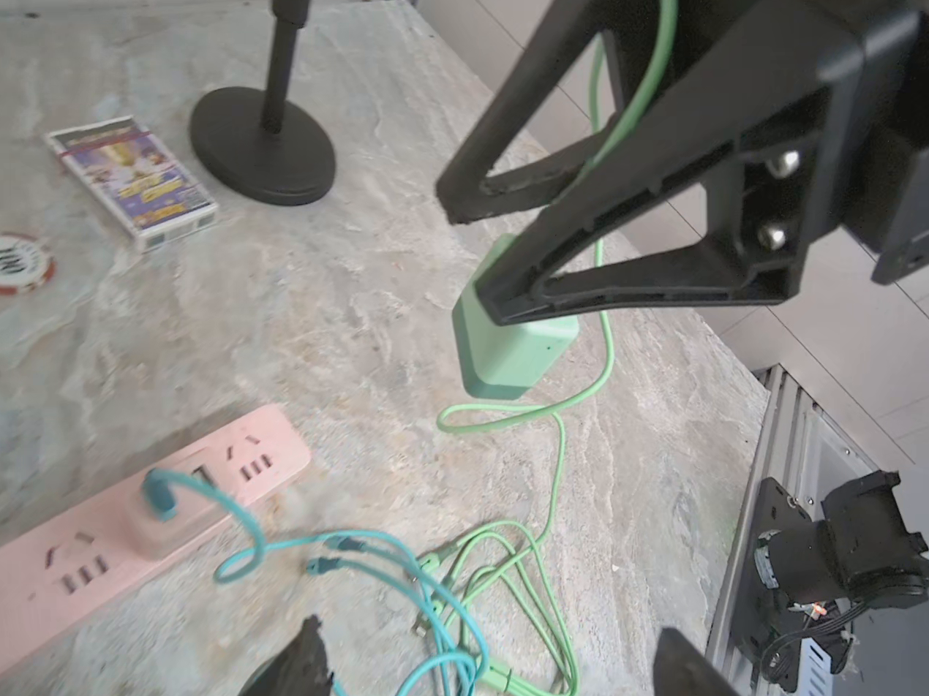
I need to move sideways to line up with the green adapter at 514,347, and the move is 7mm to the right.
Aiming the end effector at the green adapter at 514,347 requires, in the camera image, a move up.
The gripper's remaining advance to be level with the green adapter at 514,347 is 82mm.
